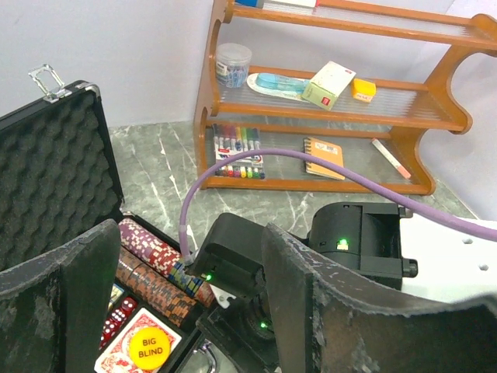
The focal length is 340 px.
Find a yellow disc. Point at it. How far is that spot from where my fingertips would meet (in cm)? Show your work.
Where the fingertips would meet: pixel (190, 228), depth: about 14.9 cm
Yellow disc: pixel (148, 343), depth: about 40.3 cm
Ahead = object depth - fingertip depth = 40.3 - 14.9 = 25.4 cm
Right of the fingertips: about -6.1 cm
Down from the fingertips: about 17.0 cm
Distance = sqrt(ahead^2 + right^2 + down^2) = sqrt(25.4^2 + (-6.1)^2 + 17.0^2) = 31.2 cm
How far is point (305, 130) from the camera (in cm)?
76.3
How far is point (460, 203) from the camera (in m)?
0.712
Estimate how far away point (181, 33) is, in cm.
59.9
